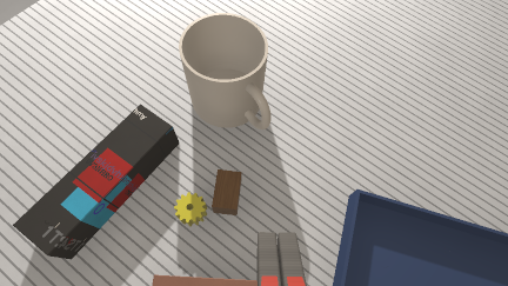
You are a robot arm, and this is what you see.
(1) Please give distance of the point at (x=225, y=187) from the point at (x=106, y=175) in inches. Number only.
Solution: 4.6
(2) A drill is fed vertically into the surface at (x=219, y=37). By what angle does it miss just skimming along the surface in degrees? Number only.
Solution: 0
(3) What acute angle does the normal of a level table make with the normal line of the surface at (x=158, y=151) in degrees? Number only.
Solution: 89
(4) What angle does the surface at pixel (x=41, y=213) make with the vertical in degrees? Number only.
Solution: 90
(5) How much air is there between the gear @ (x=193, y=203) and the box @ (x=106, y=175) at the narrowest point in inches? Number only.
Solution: 2.0
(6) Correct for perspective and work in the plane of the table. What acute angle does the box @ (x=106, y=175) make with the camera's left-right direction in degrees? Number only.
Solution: 54
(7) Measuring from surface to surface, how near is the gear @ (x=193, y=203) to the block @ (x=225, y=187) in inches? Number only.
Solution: 0.3
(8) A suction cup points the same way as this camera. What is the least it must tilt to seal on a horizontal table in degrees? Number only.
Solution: 27
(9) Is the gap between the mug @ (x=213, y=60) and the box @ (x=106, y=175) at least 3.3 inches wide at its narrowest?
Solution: No
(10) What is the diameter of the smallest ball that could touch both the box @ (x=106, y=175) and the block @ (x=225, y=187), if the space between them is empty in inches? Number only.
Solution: 2.5
